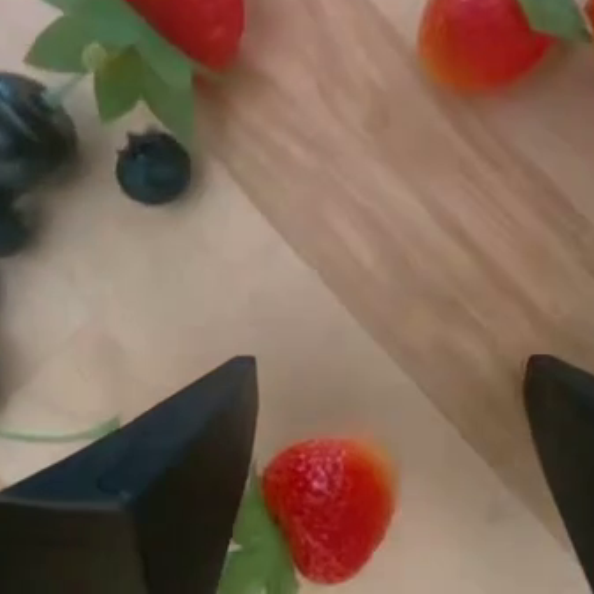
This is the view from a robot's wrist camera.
To nest the strawberry at (x=480, y=44) onto the fruit at (x=328, y=478), which horizontal direction must the strawberry at (x=480, y=44) move as the camera sees it: right or left?
left
Is it wrong to say that the fruit at (x=328, y=478) sits right of the strawberry at (x=480, y=44) from the camera's point of view?
yes
